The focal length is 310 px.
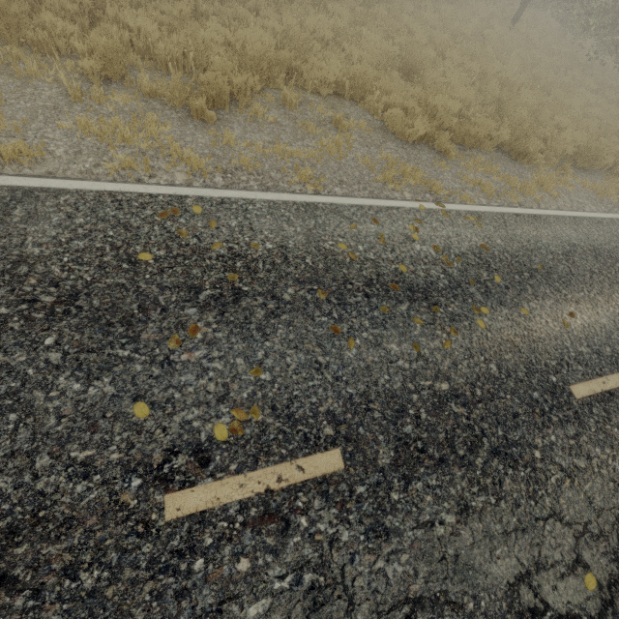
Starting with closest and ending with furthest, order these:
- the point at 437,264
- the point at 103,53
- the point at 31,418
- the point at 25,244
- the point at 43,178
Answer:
the point at 31,418, the point at 25,244, the point at 43,178, the point at 437,264, the point at 103,53

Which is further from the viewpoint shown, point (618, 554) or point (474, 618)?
point (618, 554)

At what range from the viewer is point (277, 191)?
4867mm

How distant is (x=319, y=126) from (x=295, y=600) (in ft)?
23.4

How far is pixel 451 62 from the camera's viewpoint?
9906mm

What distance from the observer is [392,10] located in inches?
442

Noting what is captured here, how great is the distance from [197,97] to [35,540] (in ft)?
20.9

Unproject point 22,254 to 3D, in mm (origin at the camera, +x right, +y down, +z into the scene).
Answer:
(-2832, -540, 3057)

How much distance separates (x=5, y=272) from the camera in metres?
2.92

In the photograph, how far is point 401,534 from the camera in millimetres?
2713

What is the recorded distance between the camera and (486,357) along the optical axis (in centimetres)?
404

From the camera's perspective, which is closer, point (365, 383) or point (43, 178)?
point (365, 383)

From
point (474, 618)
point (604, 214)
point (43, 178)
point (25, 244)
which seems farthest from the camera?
point (604, 214)

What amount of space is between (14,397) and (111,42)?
537 centimetres

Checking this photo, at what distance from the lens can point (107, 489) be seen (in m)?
2.30

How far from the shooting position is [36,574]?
6.52 ft

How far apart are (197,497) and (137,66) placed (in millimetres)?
7093

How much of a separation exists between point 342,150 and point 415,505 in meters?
5.93

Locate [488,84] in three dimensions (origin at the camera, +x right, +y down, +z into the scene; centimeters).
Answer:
(601, -753, 1037)

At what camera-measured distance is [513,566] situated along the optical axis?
285 centimetres

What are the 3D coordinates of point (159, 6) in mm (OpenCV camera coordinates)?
(-3284, -6621, 6758)

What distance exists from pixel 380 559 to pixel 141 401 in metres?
2.41

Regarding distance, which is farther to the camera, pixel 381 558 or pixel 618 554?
pixel 618 554
